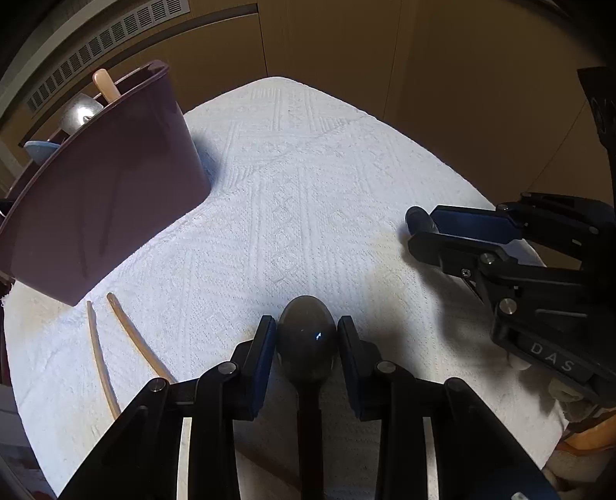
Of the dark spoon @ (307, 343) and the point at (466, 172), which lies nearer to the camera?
Going with the dark spoon @ (307, 343).

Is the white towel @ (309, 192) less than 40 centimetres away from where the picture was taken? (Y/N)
Y

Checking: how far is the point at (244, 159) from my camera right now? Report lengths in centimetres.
Roughly 18.9 centimetres.

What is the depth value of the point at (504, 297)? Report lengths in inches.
2.6 inches or so.

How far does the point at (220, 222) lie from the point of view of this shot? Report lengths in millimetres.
That's 159 millimetres.

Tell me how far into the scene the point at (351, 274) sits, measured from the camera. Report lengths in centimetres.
That's 13.9 centimetres.

